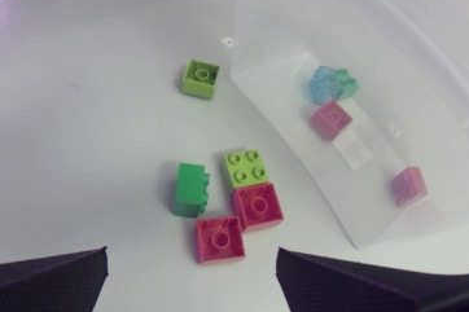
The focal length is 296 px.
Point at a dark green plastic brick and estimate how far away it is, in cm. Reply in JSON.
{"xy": [191, 186], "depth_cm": 21.3}
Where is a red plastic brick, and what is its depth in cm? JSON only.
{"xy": [219, 237], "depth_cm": 21.4}
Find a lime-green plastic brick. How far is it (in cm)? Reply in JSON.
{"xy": [201, 77], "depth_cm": 28.3}
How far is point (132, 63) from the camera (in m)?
0.30
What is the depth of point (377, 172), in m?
0.18
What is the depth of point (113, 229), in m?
0.23
